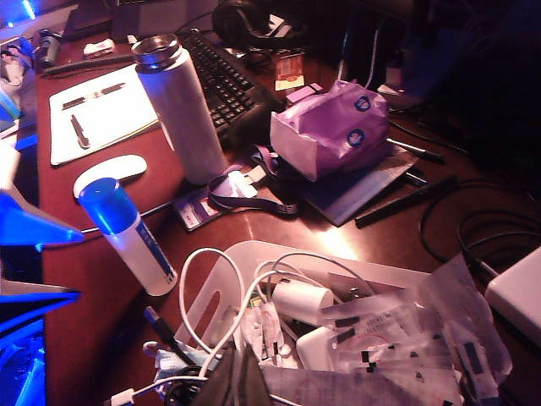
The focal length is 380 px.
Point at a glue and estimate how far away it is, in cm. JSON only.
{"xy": [127, 229], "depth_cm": 36.5}
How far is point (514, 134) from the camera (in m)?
0.487
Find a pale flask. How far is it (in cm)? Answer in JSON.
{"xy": [182, 110], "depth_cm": 47.4}
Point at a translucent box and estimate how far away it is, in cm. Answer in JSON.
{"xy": [244, 253], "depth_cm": 35.6}
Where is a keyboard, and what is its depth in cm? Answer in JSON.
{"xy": [224, 80], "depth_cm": 71.0}
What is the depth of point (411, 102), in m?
0.582
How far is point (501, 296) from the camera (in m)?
0.339
